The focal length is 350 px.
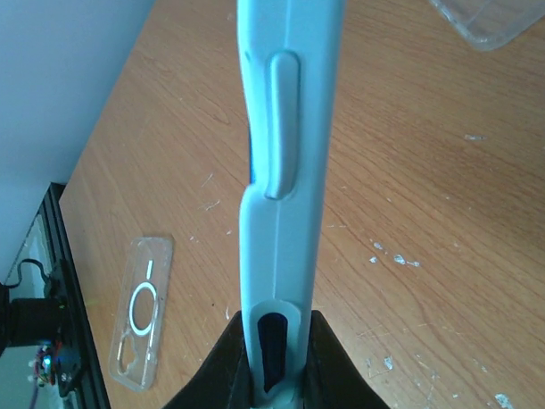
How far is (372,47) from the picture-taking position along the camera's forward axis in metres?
0.250

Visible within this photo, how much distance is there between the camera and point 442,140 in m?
0.204

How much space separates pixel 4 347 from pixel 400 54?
1.741 ft

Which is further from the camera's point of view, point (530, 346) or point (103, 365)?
point (103, 365)

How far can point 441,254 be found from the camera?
19.2 cm

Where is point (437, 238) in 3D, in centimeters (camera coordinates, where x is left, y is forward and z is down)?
(-9.3, 19.5, 1.9)

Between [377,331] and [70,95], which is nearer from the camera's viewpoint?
[377,331]

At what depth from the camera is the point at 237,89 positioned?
1.137ft

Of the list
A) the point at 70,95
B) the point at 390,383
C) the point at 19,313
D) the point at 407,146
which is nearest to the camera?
the point at 390,383

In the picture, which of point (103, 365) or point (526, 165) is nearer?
point (526, 165)

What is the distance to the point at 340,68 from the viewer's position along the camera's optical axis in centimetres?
26.6

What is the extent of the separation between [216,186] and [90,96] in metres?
0.440

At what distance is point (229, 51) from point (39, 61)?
0.389 m

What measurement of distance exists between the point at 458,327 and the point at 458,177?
0.081m

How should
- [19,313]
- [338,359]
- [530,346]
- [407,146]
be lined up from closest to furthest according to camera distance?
1. [338,359]
2. [530,346]
3. [407,146]
4. [19,313]

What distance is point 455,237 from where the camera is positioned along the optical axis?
0.189 m

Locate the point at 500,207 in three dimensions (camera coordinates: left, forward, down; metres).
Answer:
(-0.117, 0.178, 0.002)

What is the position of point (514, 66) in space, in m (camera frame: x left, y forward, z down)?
(-0.131, 0.187, -0.075)

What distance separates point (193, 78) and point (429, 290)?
1.123 feet

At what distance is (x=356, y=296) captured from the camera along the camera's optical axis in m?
0.220

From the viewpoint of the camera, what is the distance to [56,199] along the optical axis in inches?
25.53

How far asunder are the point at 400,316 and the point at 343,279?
42 mm

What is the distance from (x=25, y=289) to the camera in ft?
2.106
